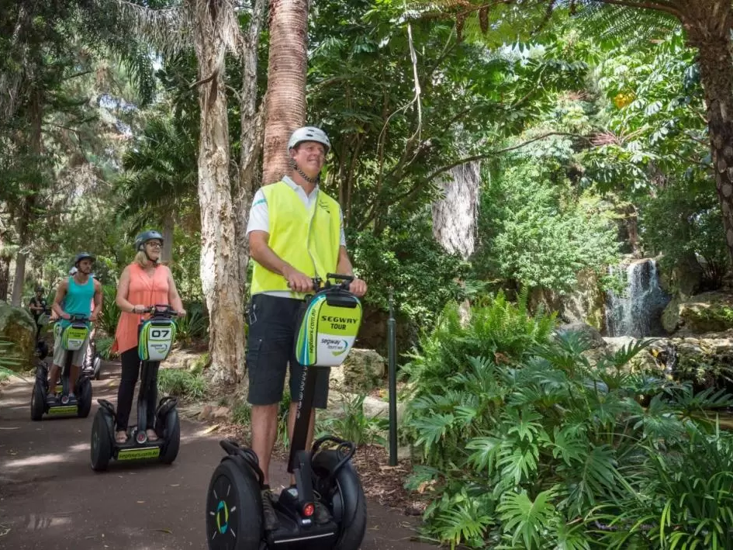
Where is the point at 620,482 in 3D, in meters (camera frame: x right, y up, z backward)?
(1.31, -1.08, -3.14)

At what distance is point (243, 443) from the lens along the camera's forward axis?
606cm

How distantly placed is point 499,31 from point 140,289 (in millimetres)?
3805

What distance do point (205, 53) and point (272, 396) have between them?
7.84 meters

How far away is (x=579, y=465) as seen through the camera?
10.5 ft

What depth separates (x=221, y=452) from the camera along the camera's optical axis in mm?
5662

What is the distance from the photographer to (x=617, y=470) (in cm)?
319

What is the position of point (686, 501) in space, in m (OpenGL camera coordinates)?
(1.42, -1.01, -2.69)

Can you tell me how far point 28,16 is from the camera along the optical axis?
10.6 metres

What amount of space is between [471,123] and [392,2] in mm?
5598

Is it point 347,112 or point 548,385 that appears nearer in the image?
point 548,385

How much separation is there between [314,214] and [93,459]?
3062 millimetres

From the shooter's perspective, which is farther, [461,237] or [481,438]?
[461,237]

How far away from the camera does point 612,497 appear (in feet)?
9.74

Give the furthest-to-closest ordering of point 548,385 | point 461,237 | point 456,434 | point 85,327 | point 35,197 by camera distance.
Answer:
point 35,197, point 461,237, point 85,327, point 456,434, point 548,385

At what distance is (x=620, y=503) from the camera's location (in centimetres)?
291

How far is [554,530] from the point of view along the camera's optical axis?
295cm

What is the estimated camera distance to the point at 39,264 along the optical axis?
67.4ft

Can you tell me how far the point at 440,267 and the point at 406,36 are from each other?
5.72m

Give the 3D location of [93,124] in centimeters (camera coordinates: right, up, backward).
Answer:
(-1109, 612, -2521)

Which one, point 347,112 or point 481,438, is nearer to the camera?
point 481,438

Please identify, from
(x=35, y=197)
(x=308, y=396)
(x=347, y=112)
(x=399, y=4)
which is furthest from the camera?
(x=35, y=197)

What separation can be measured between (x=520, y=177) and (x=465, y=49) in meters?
9.97
